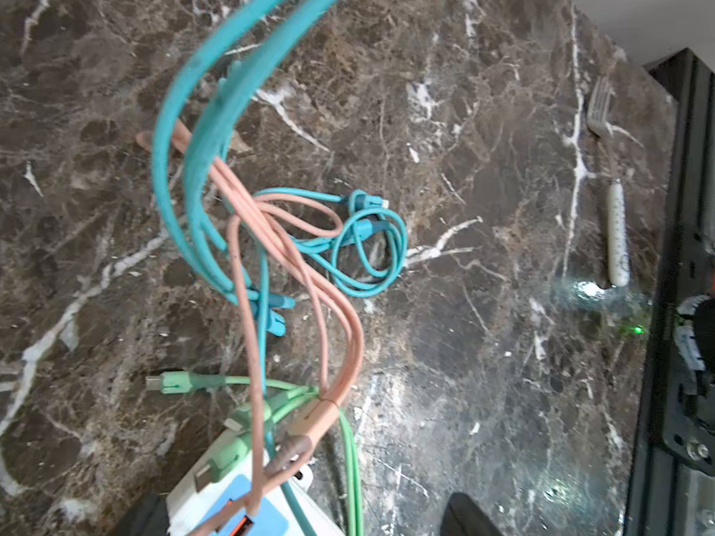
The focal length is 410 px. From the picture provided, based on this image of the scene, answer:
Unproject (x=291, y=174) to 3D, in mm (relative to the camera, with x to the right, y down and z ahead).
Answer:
(-43, -55, 255)

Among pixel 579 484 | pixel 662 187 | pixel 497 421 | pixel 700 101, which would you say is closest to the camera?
pixel 497 421

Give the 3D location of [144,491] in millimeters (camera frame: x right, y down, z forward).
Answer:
(-103, 101, 180)

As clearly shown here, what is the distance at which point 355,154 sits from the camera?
0.28 m

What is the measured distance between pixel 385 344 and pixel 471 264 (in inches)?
3.61

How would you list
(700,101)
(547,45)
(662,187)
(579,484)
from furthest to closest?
(700,101) → (662,187) → (547,45) → (579,484)

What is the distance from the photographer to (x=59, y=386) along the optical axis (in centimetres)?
17.4

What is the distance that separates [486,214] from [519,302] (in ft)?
0.21

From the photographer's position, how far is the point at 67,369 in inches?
6.95

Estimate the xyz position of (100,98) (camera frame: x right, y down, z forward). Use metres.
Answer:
(-0.143, -0.088, 0.212)

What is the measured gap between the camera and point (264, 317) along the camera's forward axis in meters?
0.21

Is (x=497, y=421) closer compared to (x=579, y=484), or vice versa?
(x=497, y=421)

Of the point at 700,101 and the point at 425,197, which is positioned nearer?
the point at 425,197

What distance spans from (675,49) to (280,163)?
512 mm

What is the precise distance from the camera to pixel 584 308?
349mm

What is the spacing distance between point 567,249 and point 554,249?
0.02 m

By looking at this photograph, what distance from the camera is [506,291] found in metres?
0.32

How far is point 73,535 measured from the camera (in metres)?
0.16

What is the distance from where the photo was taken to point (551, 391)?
0.31m

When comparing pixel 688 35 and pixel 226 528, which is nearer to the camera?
pixel 226 528

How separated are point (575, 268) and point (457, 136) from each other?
0.14m

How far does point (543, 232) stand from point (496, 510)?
0.646 ft

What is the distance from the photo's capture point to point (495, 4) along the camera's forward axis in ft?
1.26
